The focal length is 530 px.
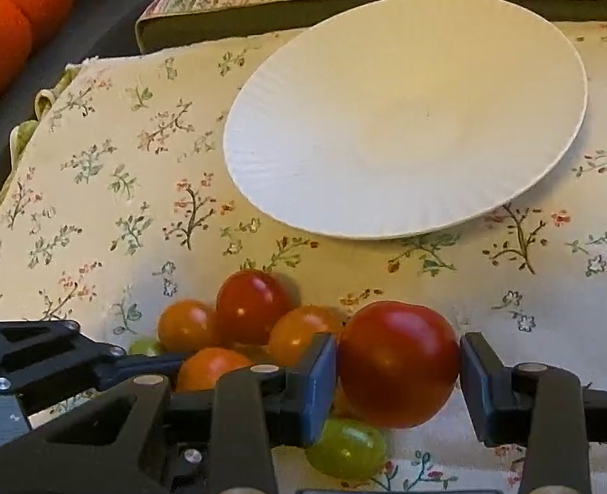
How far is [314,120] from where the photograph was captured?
0.331 metres

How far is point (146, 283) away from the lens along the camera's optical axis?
1.055ft

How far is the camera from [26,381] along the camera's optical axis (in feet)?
0.619

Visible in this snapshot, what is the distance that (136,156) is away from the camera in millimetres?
407

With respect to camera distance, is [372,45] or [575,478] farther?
[372,45]

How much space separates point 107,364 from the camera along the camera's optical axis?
22.2cm

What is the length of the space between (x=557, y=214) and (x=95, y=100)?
400 mm

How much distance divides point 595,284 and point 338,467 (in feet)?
0.473

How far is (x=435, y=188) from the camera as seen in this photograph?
26.3cm

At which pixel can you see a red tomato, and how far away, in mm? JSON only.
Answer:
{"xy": [398, 363], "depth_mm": 132}

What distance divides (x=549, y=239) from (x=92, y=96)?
407 mm

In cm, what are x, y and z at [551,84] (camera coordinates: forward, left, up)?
(25.9, -13.4, 9.0)

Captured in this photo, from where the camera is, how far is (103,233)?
36.8 cm

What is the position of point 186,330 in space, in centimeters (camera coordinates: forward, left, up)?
(26.1, 6.0, -4.2)

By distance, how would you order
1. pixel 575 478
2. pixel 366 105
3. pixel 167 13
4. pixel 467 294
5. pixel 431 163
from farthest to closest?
pixel 167 13 → pixel 366 105 → pixel 431 163 → pixel 467 294 → pixel 575 478

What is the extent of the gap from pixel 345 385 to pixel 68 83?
492 mm

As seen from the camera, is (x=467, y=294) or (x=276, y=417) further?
(x=467, y=294)

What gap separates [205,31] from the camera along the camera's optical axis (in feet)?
1.534
